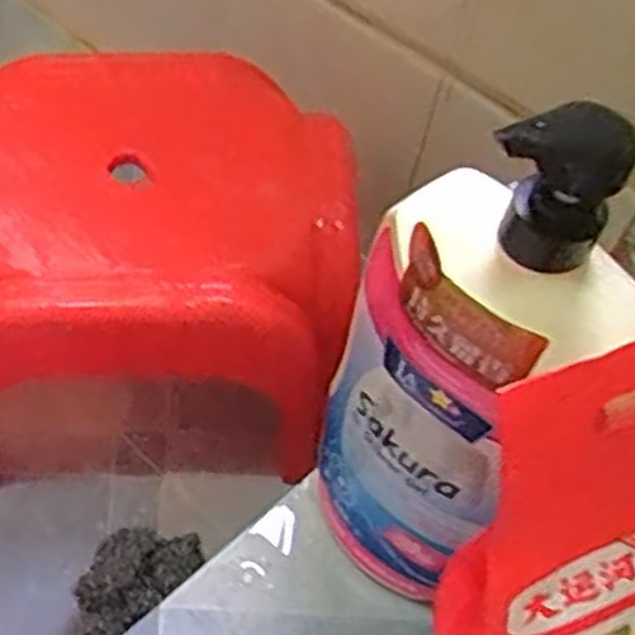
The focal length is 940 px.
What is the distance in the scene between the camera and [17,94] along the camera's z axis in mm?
712

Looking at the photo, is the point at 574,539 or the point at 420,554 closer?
the point at 574,539

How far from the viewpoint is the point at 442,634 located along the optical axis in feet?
1.369

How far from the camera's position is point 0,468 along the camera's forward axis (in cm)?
75.1

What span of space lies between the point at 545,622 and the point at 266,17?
0.627m

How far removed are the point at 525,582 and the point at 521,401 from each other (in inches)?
2.83

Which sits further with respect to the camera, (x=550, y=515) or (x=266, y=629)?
(x=266, y=629)

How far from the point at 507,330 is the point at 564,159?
6.3cm

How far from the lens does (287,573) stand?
56.4 centimetres

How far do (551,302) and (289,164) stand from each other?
14.91 inches

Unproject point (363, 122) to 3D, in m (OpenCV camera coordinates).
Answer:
(0.036, -0.166, 0.853)

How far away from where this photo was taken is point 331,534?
1.904ft

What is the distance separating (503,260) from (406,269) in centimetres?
4.0

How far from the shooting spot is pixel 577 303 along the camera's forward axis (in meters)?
0.370

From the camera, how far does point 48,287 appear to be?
61.4cm

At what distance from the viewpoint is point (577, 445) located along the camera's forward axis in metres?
0.376

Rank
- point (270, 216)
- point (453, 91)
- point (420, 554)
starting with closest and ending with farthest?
point (420, 554), point (270, 216), point (453, 91)

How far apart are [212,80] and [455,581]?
0.489 metres

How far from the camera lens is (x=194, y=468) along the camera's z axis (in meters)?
0.799

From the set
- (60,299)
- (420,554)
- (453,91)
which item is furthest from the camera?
(453,91)

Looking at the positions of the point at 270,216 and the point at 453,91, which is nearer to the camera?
the point at 270,216

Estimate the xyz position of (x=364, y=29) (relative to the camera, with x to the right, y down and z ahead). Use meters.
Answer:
(0.033, -0.224, 0.791)

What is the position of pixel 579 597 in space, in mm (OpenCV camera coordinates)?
(107, 115, 394)
